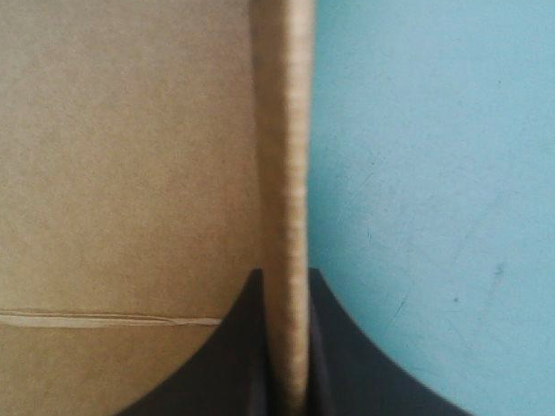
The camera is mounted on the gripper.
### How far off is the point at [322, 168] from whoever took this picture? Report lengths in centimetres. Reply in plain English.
In this image, the depth of the point at [322, 168] is roughly 35.4 cm.

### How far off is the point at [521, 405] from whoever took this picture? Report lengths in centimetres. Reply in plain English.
In this image, the depth of the point at [521, 405] is roughly 31.5 cm.

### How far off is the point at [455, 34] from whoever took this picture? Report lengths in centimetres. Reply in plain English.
In this image, the depth of the point at [455, 34] is roughly 35.6 cm.

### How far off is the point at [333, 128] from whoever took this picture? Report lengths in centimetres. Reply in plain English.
In this image, the depth of the point at [333, 128] is roughly 35.7 cm.

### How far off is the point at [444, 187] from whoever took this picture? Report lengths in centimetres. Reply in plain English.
In this image, the depth of the point at [444, 187] is roughly 34.1 cm.

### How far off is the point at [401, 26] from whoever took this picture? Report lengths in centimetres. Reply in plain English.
In this image, the depth of the point at [401, 26] is roughly 36.2 cm.

